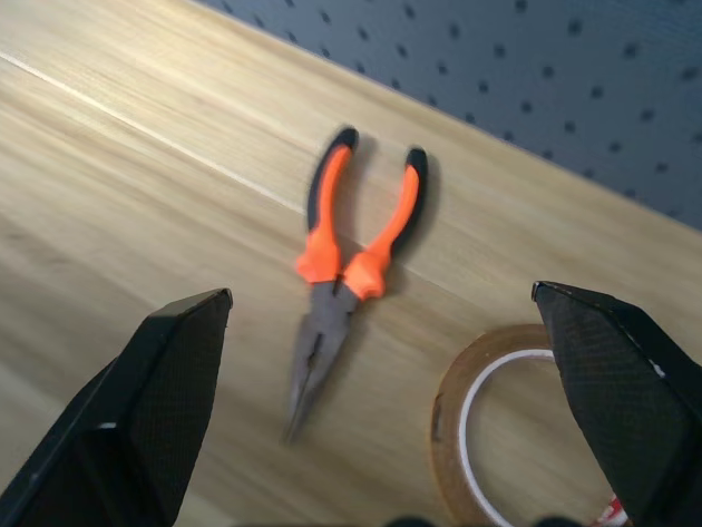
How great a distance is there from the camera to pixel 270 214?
0.234 m

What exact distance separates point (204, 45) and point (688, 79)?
0.256m

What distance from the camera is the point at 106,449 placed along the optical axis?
60mm

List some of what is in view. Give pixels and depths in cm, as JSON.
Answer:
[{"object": "tape", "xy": [495, 441], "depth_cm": 19.7}]

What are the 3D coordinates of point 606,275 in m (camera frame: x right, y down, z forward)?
(0.136, 0.006, 0.233)

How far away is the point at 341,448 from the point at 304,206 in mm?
122

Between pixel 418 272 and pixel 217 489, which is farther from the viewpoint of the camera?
pixel 418 272

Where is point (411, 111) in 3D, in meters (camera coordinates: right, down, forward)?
(0.036, -0.090, 0.262)

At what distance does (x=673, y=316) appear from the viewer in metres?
0.226

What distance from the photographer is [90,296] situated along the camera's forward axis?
212mm

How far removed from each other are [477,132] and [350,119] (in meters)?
0.075

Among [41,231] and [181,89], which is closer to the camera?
[41,231]

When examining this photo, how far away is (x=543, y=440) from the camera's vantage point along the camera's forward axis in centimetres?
19.8

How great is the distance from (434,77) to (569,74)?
70 mm

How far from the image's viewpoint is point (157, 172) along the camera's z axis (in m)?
0.239

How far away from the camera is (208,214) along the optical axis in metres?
0.232

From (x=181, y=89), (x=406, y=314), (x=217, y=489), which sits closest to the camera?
(x=217, y=489)

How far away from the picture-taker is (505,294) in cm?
22.4
